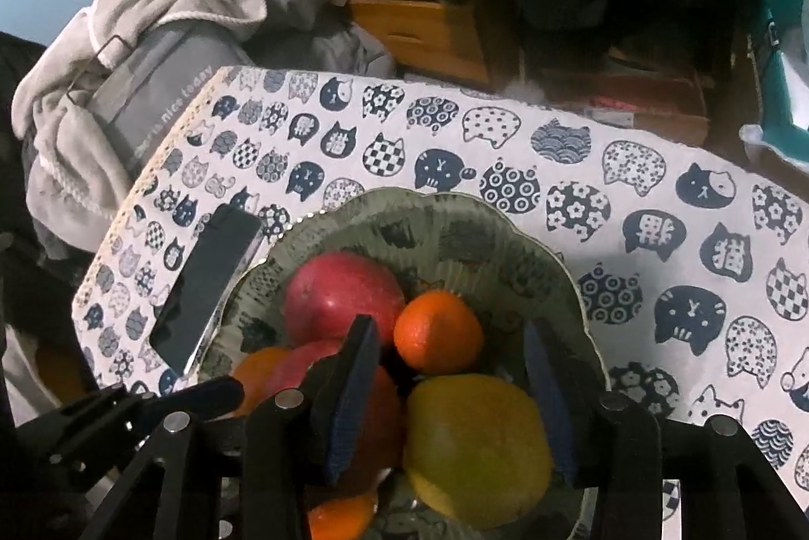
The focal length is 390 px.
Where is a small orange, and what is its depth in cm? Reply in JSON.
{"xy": [439, 333], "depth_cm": 18.9}
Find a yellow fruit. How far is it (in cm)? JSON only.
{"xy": [477, 450], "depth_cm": 13.5}
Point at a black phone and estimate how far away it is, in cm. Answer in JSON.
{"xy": [206, 288], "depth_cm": 29.3}
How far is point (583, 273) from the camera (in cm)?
22.1
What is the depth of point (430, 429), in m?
0.149
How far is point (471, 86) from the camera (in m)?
0.788
